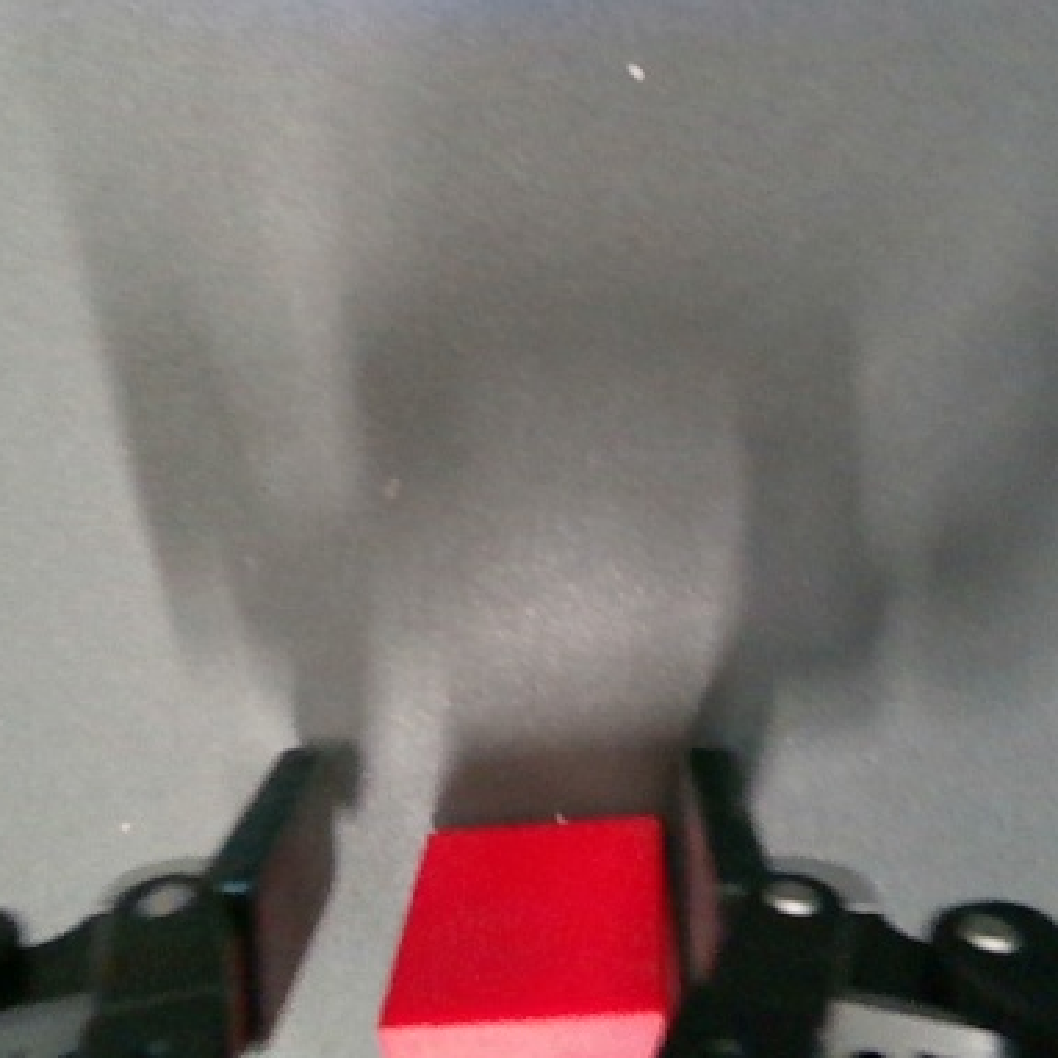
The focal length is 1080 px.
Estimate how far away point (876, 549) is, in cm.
14.1
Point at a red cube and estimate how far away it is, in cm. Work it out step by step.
Pixel: (524, 923)
Edge pixels: (394, 958), (677, 958)
Apparent size = 677 − 394 = 283 px
Real size ≈ 3.5 cm
Depth = focal length × real size / apparent size = 1080 × 3.5 / 283 = 13.4 cm
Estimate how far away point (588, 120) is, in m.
0.13
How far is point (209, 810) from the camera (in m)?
0.16
